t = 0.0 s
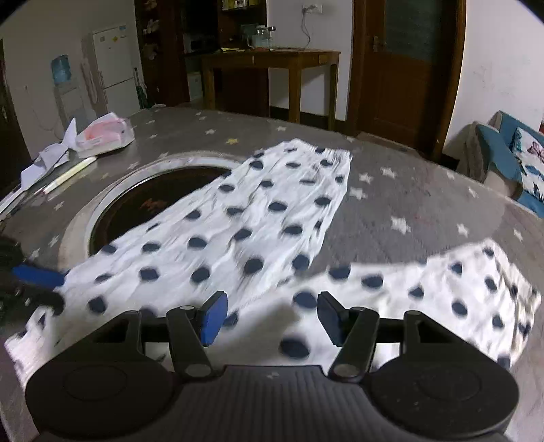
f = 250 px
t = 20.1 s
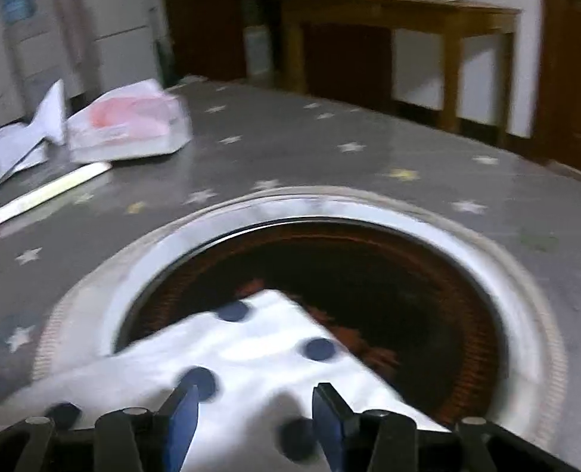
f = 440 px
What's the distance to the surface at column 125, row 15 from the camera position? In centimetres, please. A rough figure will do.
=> 302
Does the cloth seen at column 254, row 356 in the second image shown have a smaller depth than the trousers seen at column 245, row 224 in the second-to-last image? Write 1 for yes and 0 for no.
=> 1
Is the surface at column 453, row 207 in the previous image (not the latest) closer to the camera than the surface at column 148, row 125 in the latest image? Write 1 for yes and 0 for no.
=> 1
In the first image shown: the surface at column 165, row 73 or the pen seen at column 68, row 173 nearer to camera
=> pen seen at column 68, row 173
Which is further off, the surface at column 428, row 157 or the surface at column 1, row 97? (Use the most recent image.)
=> surface at column 1, row 97
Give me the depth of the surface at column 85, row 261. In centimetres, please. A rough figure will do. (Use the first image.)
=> 22
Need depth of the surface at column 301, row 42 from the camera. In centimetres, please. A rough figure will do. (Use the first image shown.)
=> 174
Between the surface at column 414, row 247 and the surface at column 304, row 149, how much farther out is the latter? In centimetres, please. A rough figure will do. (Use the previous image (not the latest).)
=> 14
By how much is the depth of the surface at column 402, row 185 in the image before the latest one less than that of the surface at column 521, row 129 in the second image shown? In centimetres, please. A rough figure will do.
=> 163
